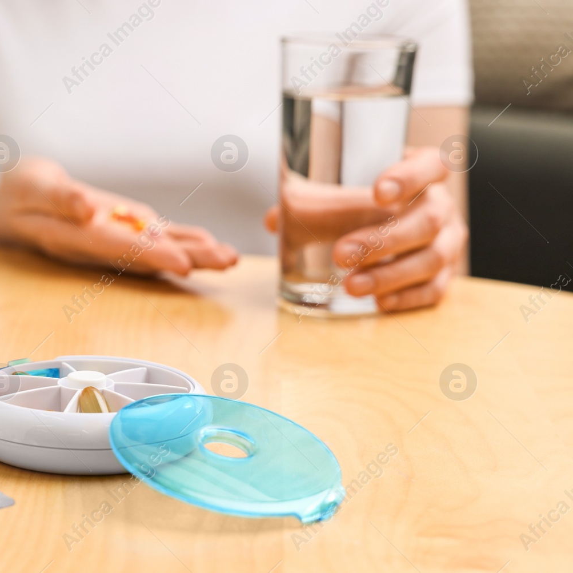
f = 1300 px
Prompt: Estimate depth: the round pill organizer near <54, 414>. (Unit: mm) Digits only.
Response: 455

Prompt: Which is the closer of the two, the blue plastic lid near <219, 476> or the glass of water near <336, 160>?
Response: blue plastic lid

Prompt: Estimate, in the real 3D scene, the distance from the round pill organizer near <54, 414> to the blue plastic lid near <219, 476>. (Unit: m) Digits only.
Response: 0.063

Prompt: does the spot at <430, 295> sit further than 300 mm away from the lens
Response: Yes.

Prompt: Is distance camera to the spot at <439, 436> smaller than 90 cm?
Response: Yes.

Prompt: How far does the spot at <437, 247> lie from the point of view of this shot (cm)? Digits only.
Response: 70.0

